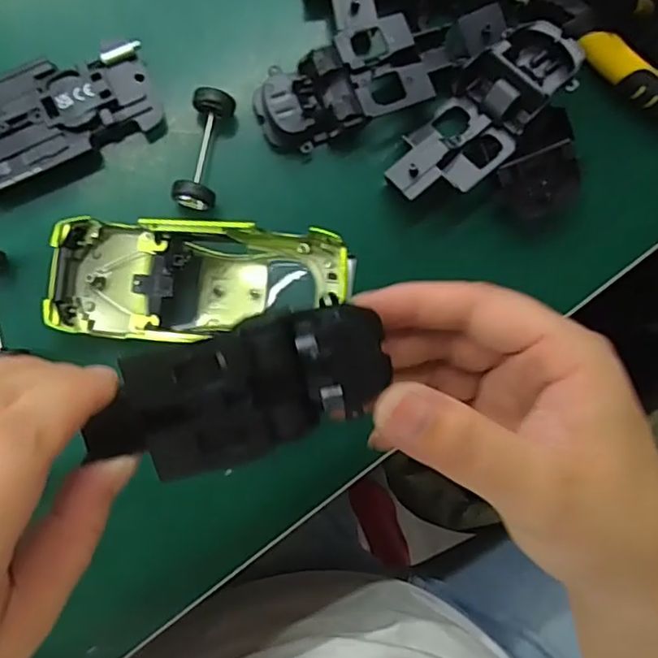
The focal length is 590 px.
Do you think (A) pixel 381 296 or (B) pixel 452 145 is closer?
(A) pixel 381 296

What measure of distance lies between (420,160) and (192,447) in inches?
6.90

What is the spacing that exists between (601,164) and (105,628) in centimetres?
33.6

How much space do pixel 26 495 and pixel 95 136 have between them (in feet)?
0.598

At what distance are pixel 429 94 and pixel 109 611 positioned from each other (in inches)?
11.24

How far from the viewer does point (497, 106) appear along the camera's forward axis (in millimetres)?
280

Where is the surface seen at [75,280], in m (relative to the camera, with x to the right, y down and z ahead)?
(-0.117, -0.022, 0.271)

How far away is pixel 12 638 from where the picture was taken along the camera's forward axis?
158 millimetres

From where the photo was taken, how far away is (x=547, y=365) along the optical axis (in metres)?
0.187

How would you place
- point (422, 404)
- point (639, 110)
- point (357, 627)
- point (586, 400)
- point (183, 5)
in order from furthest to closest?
point (183, 5), point (357, 627), point (639, 110), point (586, 400), point (422, 404)

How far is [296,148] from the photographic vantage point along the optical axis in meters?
0.285

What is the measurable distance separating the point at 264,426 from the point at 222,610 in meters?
0.267

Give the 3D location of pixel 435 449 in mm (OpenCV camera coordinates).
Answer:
(29, 33, 162)

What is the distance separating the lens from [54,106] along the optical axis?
0.865 feet

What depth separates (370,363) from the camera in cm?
19.3

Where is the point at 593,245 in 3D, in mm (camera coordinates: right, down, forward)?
(137, -43, 304)

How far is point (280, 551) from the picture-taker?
19.95 inches

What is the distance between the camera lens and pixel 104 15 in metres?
0.402

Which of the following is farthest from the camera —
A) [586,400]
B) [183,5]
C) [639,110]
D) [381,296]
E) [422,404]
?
[183,5]

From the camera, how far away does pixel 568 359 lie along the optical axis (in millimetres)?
183

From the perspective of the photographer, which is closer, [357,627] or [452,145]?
[452,145]

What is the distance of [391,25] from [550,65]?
0.256ft
